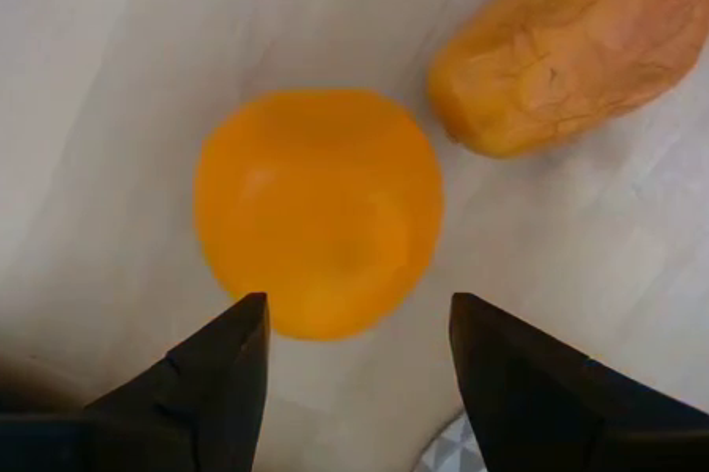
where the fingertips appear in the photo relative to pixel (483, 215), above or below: below
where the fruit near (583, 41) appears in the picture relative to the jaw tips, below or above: above
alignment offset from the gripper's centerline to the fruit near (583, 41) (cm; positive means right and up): [+7, +6]
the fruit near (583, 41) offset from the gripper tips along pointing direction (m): 0.07
